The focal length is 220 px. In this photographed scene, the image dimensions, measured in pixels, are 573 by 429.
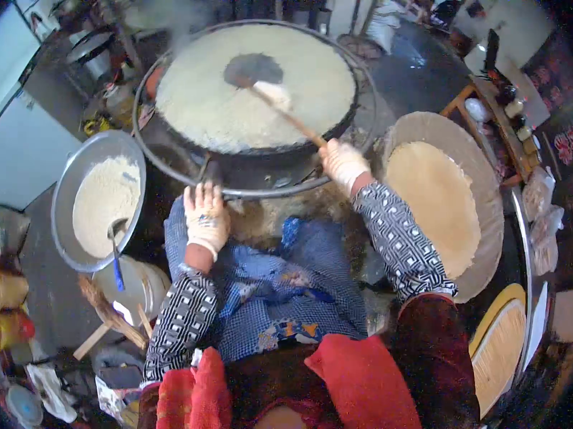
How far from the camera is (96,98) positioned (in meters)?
0.74

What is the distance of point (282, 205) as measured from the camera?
1017 mm

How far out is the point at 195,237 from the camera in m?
0.40

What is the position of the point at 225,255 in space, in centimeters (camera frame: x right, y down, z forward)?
(-15.8, 10.9, 55.4)

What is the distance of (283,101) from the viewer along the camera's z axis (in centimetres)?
49.0

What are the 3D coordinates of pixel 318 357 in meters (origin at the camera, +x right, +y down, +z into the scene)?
(0.039, 0.166, 0.216)

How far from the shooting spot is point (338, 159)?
426 millimetres

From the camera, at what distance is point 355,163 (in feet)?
1.35

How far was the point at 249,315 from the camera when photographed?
0.40 meters

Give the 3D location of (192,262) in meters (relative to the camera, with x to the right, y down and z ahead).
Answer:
(-0.171, 0.088, 0.372)

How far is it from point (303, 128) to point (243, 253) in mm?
359

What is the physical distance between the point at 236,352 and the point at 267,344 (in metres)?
0.06

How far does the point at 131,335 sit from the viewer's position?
1.522ft

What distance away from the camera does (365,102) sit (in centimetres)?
115.7

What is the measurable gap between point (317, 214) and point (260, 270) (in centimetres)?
52.7

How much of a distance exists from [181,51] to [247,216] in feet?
2.45
